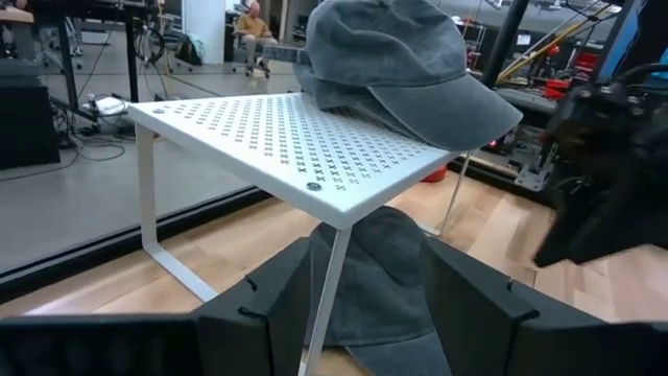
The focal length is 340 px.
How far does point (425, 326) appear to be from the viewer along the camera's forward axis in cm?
25.7

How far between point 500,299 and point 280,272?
4.7 cm

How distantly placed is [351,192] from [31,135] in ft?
7.78

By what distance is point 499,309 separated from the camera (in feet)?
0.21

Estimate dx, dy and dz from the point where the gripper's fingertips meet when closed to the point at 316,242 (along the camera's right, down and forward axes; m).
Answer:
(-0.028, 0.026, 0.184)

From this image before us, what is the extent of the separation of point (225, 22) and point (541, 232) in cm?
421.5

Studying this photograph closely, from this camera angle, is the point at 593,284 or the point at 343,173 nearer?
the point at 343,173

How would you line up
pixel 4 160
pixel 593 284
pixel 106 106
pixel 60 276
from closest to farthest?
pixel 60 276, pixel 593 284, pixel 4 160, pixel 106 106

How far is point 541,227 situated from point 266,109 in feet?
1.46

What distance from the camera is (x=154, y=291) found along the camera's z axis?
294mm

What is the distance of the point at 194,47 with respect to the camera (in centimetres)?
376.6

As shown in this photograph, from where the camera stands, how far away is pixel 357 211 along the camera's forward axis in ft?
0.59

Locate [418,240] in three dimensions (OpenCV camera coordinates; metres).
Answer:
(0.072, 0.045, 0.301)

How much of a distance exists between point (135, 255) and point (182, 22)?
161.92 inches

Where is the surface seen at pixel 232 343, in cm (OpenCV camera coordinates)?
(-1.4, 2.1, 4.6)

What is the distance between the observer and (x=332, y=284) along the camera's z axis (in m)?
0.20

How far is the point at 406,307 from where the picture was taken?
26.4 centimetres

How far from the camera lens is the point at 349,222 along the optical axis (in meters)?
0.18

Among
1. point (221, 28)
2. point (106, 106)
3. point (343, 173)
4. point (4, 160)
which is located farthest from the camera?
point (221, 28)

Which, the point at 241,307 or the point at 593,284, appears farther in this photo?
the point at 593,284

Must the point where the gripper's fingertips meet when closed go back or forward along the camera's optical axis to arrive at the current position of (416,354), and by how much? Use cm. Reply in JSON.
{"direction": "forward", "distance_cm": 13.8}

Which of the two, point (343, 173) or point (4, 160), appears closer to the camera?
point (343, 173)

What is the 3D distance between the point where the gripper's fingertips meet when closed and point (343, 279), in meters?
0.18

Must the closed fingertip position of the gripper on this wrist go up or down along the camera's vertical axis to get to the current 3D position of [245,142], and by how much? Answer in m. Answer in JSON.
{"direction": "up", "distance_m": 0.053}

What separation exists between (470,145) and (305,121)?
5.87 inches

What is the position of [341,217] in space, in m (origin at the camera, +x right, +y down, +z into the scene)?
(0.002, 0.014, 0.174)

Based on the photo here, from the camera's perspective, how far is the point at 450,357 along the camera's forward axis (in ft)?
0.28
